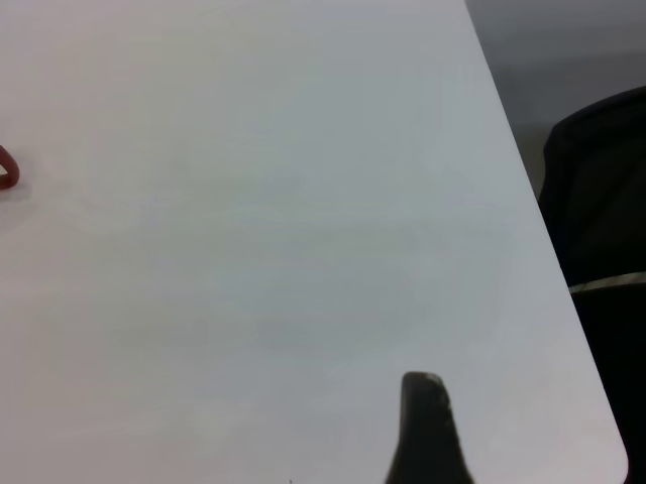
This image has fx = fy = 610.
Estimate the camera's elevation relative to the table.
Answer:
46.7 cm.
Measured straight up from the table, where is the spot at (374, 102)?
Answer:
0.0 cm.
